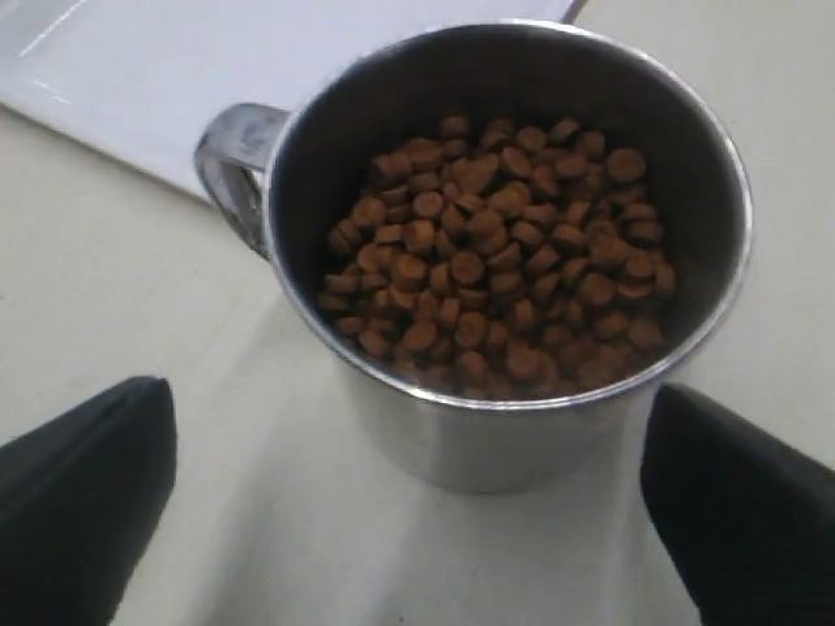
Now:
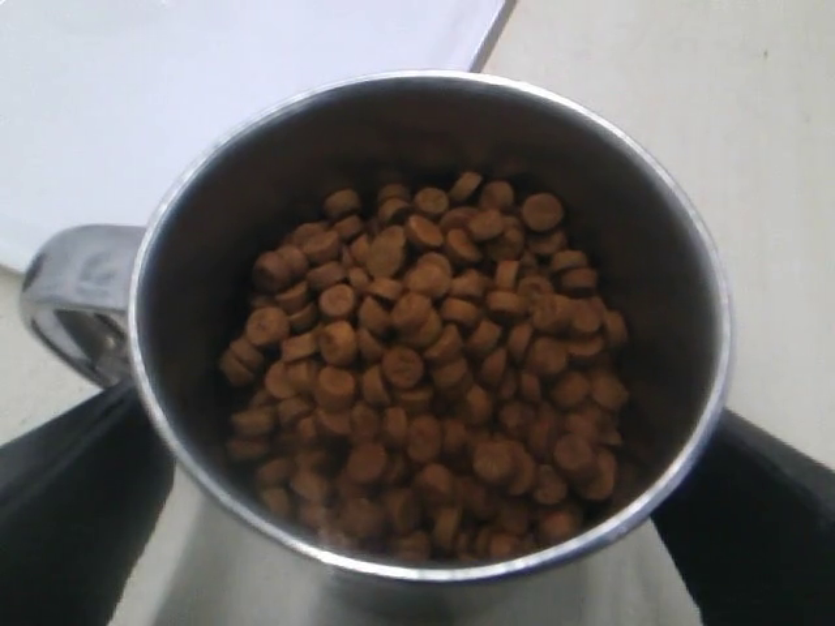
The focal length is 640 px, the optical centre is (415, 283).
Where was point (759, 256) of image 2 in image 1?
[821, 210]
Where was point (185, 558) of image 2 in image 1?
[281, 412]
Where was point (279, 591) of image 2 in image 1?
[353, 446]
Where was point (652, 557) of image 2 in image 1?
hidden
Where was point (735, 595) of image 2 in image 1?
on the gripper
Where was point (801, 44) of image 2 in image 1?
out of view
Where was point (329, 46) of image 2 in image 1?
out of view
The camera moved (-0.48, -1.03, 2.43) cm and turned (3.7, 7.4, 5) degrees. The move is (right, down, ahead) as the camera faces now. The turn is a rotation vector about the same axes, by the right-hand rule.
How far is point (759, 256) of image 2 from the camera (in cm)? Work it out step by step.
In image 1: (821, 210)
Lens distortion: small
With the camera's turn undone = (821, 210) rotated by (-3.7, -7.4, -5) degrees = (706, 226)
Parallax in x = 706 - 759 = -53 px
Pixels from centre = 706 - 415 = 291 px
Depth = (focal length * move right - pixels from centre * move ahead) / parallax = (640 * (-0.48) - 291 * 2.43) / (-53) = (-307.2 - 707.13) / (-53) = -1014.33 / (-53) = 19.1 cm
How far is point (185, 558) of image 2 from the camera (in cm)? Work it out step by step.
In image 1: (281, 412)
Lens distortion: small
With the camera's turn undone = (281, 412) rotated by (-3.7, -7.4, -5) degrees = (203, 477)
Parallax in y = 477 - 558 = -81 px
Pixels from centre = 477 - 283 = 194 px
Depth = (focal length * move down - pixels from centre * move ahead) / parallax = (640 * (-1.03) - 194 * 2.43) / (-81) = (-659.2 - 471.42) / (-81) = -1130.62 / (-81) = 14.0 cm
